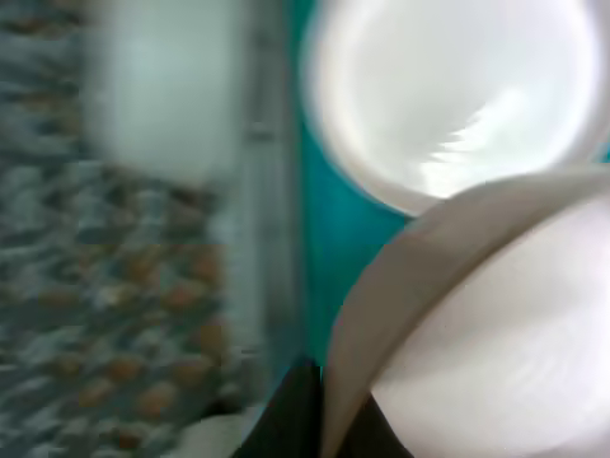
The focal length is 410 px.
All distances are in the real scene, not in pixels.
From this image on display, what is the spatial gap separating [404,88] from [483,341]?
18.3 cm

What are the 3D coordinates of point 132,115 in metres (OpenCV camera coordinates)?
(-0.118, -0.079, 0.290)

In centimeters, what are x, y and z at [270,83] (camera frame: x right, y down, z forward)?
(-2.2, -9.4, 26.8)

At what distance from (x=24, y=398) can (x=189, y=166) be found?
0.227m

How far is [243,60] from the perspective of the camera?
0.886 feet

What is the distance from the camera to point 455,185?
0.249 meters

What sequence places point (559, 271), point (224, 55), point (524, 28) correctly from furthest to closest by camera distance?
point (224, 55) → point (524, 28) → point (559, 271)

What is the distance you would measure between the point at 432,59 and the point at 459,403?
0.205 meters

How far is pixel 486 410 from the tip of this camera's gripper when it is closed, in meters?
0.057

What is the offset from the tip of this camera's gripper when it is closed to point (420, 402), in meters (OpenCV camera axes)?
(0.029, 0.015, 0.019)

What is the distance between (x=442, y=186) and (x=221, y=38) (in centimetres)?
17.1

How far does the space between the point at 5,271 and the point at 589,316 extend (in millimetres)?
370

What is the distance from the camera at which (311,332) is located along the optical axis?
278 millimetres

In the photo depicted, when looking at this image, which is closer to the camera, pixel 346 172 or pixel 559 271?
pixel 559 271

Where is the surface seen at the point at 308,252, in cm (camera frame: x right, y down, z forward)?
(0.3, 1.6, 27.5)

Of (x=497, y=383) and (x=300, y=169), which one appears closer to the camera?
(x=497, y=383)

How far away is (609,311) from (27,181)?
1.169ft

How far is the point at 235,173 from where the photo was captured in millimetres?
279

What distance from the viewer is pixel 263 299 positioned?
0.283m

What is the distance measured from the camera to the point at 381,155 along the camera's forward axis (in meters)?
0.258

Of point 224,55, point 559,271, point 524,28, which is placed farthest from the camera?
point 224,55

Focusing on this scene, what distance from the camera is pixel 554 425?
0.116 m

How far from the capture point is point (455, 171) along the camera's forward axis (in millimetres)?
249

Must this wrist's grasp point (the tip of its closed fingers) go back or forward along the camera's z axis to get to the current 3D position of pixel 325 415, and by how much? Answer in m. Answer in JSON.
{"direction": "back", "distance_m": 0.022}

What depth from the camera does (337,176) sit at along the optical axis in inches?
10.53

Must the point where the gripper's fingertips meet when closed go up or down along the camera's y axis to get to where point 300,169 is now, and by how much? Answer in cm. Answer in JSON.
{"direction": "up", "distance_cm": 7.2}
